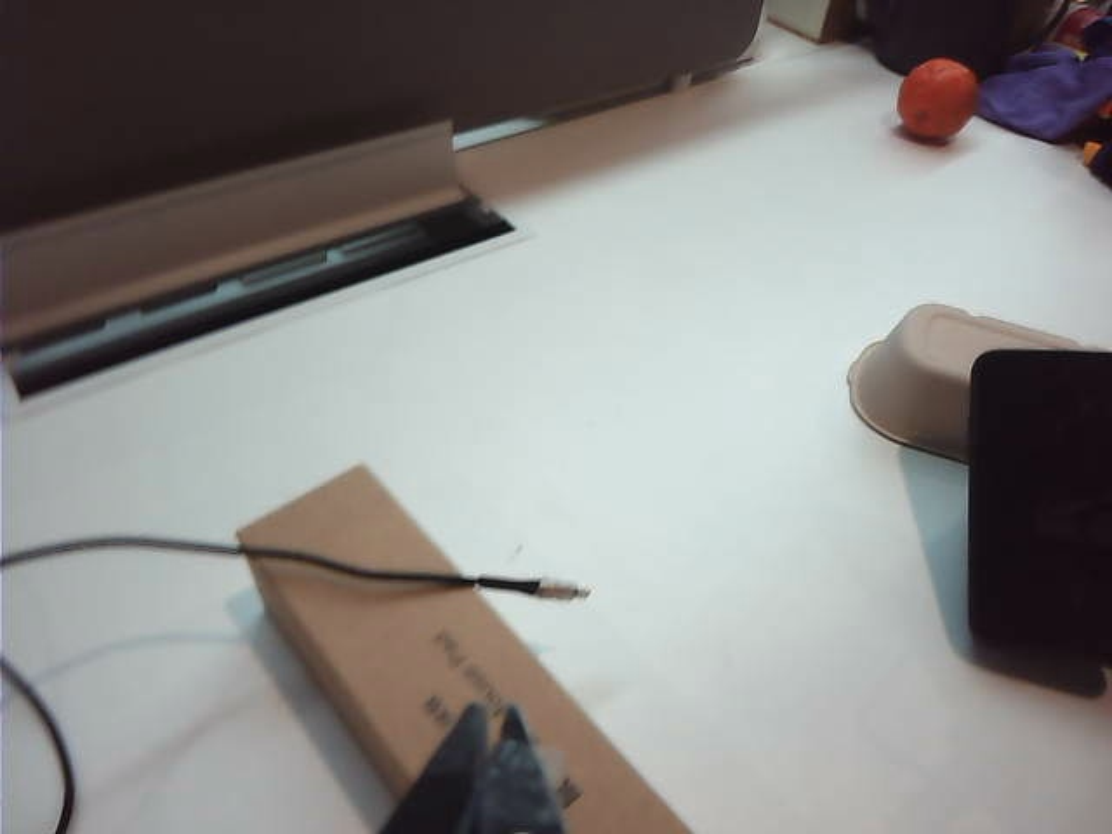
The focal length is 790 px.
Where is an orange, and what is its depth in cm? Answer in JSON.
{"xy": [937, 98], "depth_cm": 80.4}
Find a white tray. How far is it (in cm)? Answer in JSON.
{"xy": [930, 372], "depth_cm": 49.9}
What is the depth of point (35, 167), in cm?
53.5
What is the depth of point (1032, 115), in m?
0.865
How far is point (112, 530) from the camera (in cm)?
43.3
